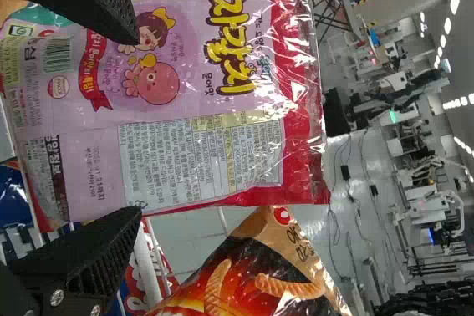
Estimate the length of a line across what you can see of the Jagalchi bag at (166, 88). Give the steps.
Real span: about 20.8 cm
Edge pixels: (5, 105), (319, 73)
Span in the image = sqrt((319 - 5)^2 + (105 - 73)^2) = 316 px
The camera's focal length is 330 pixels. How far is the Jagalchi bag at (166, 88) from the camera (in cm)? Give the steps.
Distance from the camera = focal length * real span / span in the image = 330 * 20.8 / 316 = 21.7 cm
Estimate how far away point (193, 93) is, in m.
0.210
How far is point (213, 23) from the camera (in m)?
0.212
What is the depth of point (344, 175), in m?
4.359
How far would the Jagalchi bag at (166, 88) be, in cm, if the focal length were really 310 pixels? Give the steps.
Distance from the camera = focal length * real span / span in the image = 310 * 20.8 / 316 = 20.4 cm
